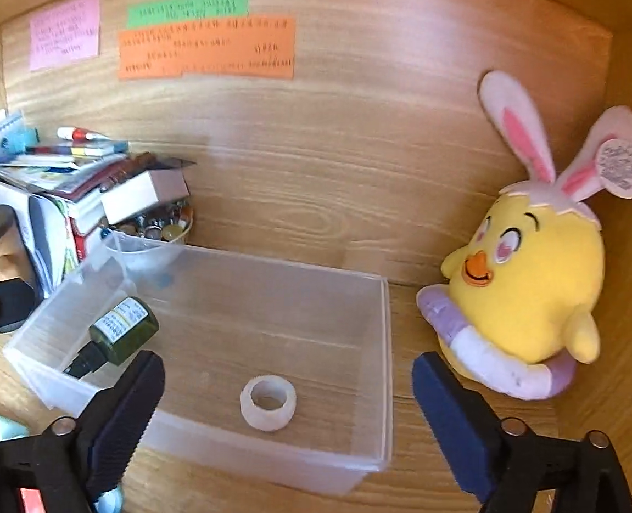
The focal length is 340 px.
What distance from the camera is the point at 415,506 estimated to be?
0.609 ft

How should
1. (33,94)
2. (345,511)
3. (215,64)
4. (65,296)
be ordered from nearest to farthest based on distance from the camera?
(345,511) < (65,296) < (215,64) < (33,94)

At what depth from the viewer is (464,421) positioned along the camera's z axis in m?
0.072

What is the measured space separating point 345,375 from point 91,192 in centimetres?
31.6

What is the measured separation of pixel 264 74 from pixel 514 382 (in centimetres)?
33.9

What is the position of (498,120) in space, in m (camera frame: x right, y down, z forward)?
(0.170, -0.125, 0.263)

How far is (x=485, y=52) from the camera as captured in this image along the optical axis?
244 mm

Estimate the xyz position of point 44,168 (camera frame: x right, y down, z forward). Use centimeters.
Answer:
(-29.1, -10.0, 27.2)

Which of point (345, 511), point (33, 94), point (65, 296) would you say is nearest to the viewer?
point (345, 511)

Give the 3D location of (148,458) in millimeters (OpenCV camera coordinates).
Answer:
(-118, 146, 191)

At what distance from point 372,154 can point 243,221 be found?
16.5 centimetres

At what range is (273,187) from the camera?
36.1 cm

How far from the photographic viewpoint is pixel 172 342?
0.934 ft

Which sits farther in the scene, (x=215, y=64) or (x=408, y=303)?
(x=408, y=303)

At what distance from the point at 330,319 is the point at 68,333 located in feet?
0.766

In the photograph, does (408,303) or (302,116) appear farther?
(408,303)

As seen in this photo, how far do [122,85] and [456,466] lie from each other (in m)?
0.439

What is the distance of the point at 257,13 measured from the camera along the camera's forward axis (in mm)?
259

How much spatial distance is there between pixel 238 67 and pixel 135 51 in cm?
13.0

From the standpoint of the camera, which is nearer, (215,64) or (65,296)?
(65,296)

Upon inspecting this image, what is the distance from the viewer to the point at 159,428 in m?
0.164

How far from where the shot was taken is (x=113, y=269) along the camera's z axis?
29.0cm

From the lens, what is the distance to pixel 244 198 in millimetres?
373
